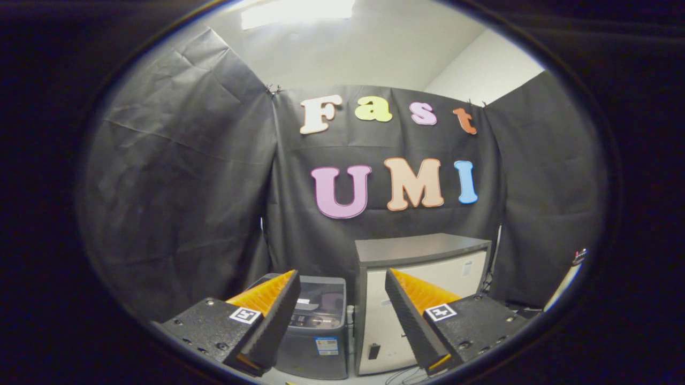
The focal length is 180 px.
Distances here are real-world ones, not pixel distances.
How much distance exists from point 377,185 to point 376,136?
0.295 m

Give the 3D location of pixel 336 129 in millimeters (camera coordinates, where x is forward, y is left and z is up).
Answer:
(800, 50, 398)

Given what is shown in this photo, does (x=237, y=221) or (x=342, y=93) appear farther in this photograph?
(x=342, y=93)

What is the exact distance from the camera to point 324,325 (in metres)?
0.358

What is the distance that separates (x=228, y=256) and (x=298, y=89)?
106.5 cm

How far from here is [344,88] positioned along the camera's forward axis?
86.2 cm

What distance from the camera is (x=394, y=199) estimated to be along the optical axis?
751mm

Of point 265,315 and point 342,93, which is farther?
point 342,93

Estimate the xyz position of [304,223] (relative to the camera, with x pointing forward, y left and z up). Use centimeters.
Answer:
(73.4, 18.2, -11.7)

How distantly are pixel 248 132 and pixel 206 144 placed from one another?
272mm

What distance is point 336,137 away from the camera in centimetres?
79.2

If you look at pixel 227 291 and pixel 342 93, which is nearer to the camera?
pixel 227 291

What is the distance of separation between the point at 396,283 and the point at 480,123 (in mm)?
1458

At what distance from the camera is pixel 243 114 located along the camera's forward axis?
59.9 centimetres

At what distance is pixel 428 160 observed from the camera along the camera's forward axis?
0.794 meters

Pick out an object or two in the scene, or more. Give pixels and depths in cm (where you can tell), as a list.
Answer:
- pale pole (564, 284)
- white cabinet (385, 335)
- small grey top-loading washing machine (317, 326): 35.3 cm

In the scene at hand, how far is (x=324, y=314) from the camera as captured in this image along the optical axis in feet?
1.345

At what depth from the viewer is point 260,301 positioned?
8.3cm
